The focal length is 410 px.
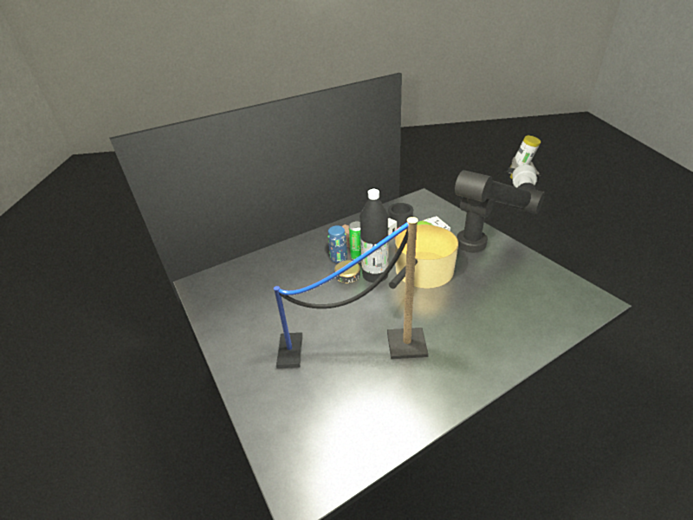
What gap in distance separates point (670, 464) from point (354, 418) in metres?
1.364

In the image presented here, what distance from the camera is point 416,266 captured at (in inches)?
49.68

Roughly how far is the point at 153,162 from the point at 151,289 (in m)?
1.371

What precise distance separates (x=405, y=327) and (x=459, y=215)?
73.4cm

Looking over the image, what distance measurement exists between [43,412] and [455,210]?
2.043m

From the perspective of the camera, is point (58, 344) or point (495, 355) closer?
point (495, 355)

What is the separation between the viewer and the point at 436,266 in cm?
125.0

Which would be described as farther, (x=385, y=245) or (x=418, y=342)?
(x=385, y=245)

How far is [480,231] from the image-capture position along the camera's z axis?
141.4 centimetres

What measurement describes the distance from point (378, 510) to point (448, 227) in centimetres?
105.1

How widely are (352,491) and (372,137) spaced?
4.577ft

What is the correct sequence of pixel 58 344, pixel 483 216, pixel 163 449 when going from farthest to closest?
pixel 58 344
pixel 163 449
pixel 483 216

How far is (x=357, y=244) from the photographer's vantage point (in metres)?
1.396

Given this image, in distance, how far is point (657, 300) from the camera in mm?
2183

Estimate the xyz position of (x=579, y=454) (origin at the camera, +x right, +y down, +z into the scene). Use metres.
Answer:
(0.896, 0.747, 1.563)

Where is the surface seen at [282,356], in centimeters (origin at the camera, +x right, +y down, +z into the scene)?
(-17.2, 26.1, 109.9)

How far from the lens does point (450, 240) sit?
1.355 meters

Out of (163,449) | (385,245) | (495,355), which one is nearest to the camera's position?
(495,355)

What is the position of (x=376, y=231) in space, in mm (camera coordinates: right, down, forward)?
(89, -84, 1219)

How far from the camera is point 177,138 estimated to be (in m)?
1.369

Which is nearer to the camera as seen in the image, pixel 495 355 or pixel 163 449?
pixel 495 355

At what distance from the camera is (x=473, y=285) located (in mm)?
1301

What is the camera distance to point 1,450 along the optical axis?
67.73 inches
